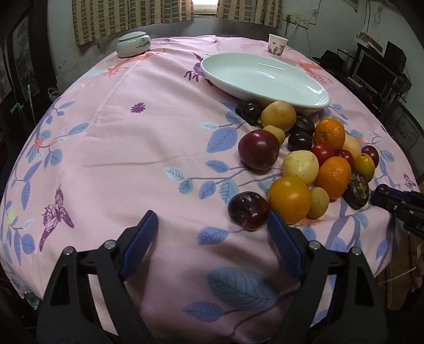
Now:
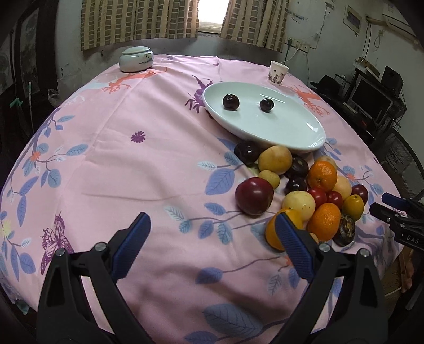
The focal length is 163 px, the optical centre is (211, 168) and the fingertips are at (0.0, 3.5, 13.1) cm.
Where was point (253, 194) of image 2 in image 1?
[257, 145]
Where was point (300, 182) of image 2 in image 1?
[306, 137]
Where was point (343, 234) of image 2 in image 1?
[356, 195]
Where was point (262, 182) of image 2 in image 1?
[266, 134]
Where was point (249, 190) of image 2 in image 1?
[252, 141]
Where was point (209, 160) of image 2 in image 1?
[210, 120]
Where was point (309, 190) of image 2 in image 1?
[314, 147]
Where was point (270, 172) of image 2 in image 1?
[274, 127]
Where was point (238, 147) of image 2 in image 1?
[239, 106]
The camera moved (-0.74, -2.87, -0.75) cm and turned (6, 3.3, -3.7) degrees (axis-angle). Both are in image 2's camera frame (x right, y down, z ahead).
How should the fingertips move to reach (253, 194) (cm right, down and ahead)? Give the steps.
Same point in image 1: (257, 145)
Lens distortion: small
Without the rotation = (257, 145) rotated by (-6, -3.3, 3.7) degrees = (247, 165)
Parallax in y = 165 - 194 = -29 px
Pixels from centre = 165 - 168 = -3 px
Depth = (focal length * move down - pixels from centre * move ahead) / parallax = (163 * (-2.87) - (-3) * (-0.75)) / (-29) = (-467.81 - 2.25) / (-29) = -470.06 / (-29) = 16.2 cm
Right of the camera ≈ 4.3 cm
Down from the camera ≈ 2.7 cm
From the fingertips = (right, down, depth) - fingertips = (4.3, 2.7, 16.2) - (0.0, 3.5, 13.1) = (4.3, -0.8, 3.1) cm
If I closed now, would that point be between the fingertips? no
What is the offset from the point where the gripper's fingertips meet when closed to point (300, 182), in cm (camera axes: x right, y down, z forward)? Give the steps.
Same point in image 1: (306, 137)
Lens distortion: too large to triangulate
Depth by eye ≈ 18.4 cm
Right of the camera ≈ 11.2 cm
Down from the camera ≈ 1.8 cm
From the fingertips = (right, down, depth) - fingertips = (11.2, 1.8, 18.4) - (0.0, 3.5, 13.1) = (11.2, -1.7, 5.3) cm
If I closed now, would that point be between the fingertips? no
